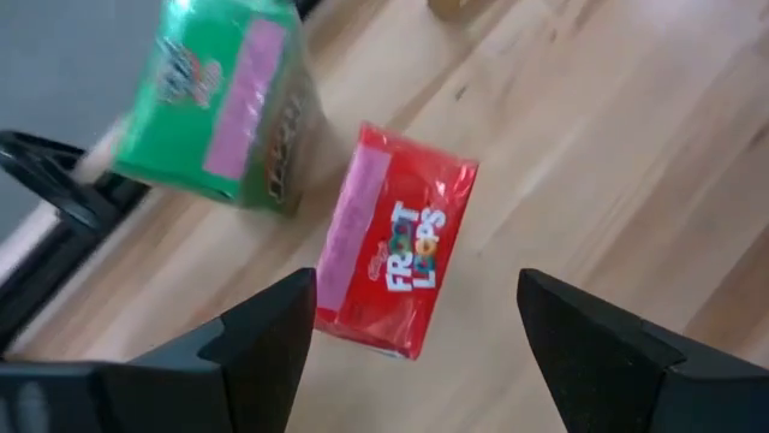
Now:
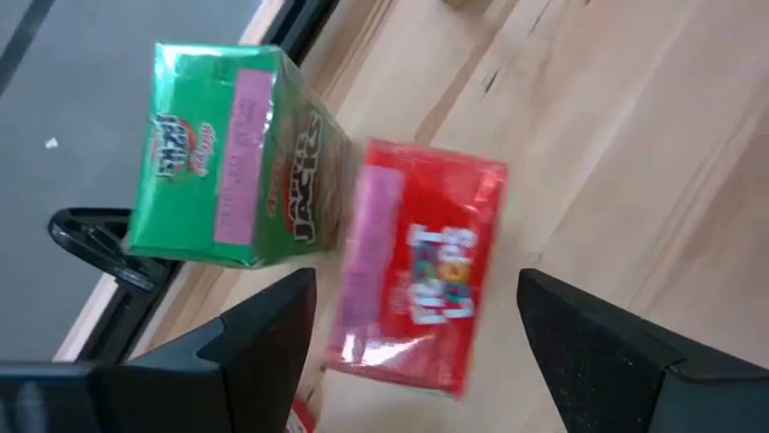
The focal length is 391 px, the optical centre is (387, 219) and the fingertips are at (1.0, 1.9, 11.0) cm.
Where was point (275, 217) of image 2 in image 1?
[261, 164]
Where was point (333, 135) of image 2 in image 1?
[313, 107]
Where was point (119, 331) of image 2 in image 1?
[48, 269]
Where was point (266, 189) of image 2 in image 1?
[260, 134]
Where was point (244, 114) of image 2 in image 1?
[252, 61]
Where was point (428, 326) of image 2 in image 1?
[397, 293]
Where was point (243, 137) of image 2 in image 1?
[248, 82]
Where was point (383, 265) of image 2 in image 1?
[364, 234]
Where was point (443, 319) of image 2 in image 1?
[411, 288]
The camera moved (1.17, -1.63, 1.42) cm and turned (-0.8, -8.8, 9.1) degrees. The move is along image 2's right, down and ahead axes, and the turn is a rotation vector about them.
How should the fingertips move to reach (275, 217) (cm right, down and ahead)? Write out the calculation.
In image 1: (261, 164)
Lens distortion: small
Corrected for the turn = (261, 164) rotated by (0.8, 8.8, -9.1) degrees = (317, 176)
Shift in x = 317 - 275 = 42 px
Pixels from centre = 317 - 387 = -70 px
Depth = (focal length · move right - pixels from centre · move ahead) / shift = (391 · 1.17 - (-70) · 1.42) / 42 = (457.47 - (-99.4)) / 42 = 556.87 / 42 = 13.3 cm
Right of the camera = (x - centre x) · depth / focal length = (275 - 387) · 13.3 / 391 = -3.8 cm
Down from the camera = (y - centre y) · depth / focal length = (217 - 219) · 13.3 / 391 = -0.1 cm
Offset = (right, down, depth) - fingertips = (-3.8, -0.1, 13.3) - (1.0, 1.9, 11.0) = (-4.8, -2.0, 2.3) cm
Would the fingertips close on that exact spot? no
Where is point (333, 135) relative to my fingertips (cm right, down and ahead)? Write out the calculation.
In image 1: (313, 107)
Lens distortion: small
Corrected for the turn = (313, 107) rotated by (0.8, 8.8, -9.1) degrees = (357, 112)
Shift in x = 357 - 333 = 24 px
Pixels from centre = 357 - 387 = -30 px
Depth = (focal length · move right - pixels from centre · move ahead) / shift = (391 · 1.17 - (-30) · 1.42) / 24 = (457.47 - (-42.6)) / 24 = 500.07 / 24 = 20.8 cm
Right of the camera = (x - centre x) · depth / focal length = (333 - 387) · 20.8 / 391 = -2.9 cm
Down from the camera = (y - centre y) · depth / focal length = (135 - 219) · 20.8 / 391 = -4.5 cm
Offset = (right, down, depth) - fingertips = (-2.9, -4.5, 20.8) - (1.0, 1.9, 11.0) = (-3.9, -6.4, 9.8) cm
Would the fingertips close on that exact spot? no
